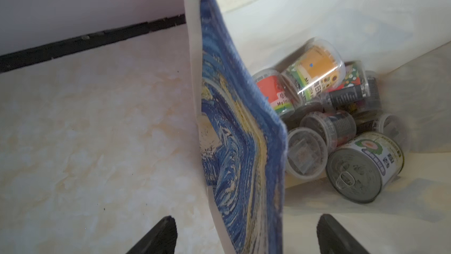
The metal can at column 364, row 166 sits 24 cm from the camera.
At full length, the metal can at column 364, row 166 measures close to 11 cm.
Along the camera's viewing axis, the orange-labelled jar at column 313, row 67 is 23 cm out.
